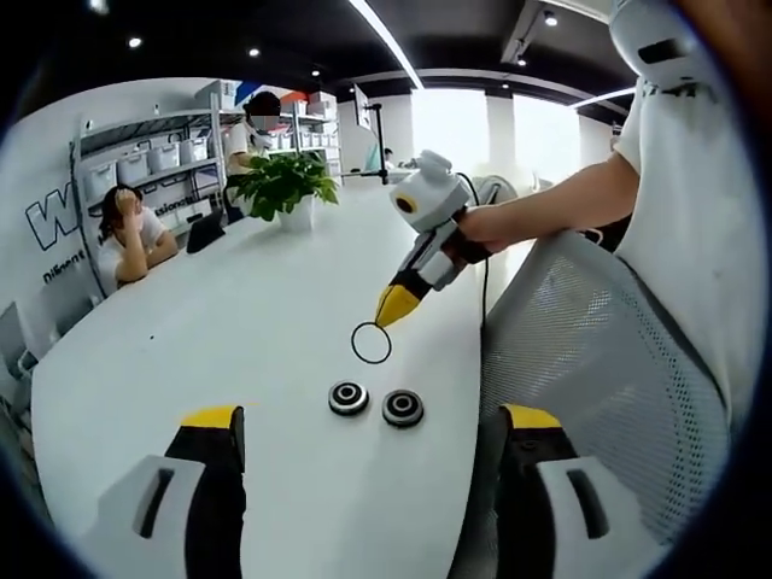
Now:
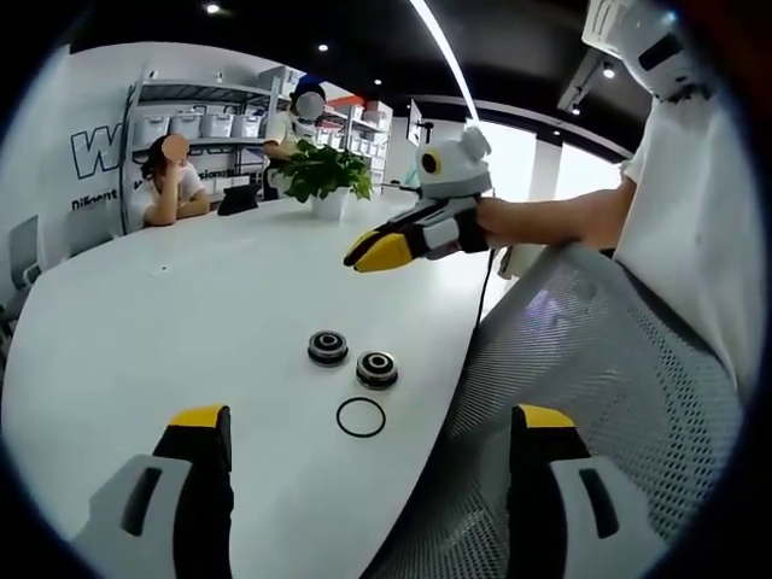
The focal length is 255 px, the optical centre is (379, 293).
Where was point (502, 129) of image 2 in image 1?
[449, 93]
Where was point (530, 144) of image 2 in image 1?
[480, 102]
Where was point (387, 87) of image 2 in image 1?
[326, 76]
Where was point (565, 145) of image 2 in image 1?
[515, 96]
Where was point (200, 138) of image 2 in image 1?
[151, 174]
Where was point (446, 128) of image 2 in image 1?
[394, 104]
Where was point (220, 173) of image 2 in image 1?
[179, 203]
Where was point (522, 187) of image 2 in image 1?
[482, 145]
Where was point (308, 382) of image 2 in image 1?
[335, 436]
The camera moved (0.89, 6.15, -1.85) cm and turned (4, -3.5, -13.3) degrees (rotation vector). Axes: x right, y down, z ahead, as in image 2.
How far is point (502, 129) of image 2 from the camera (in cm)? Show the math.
Same point in image 1: (449, 93)
Lens distortion: too large to triangulate
Depth: about 444.4 cm
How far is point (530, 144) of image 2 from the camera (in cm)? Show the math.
Same point in image 1: (480, 102)
Lens distortion: too large to triangulate
Depth: about 431.1 cm
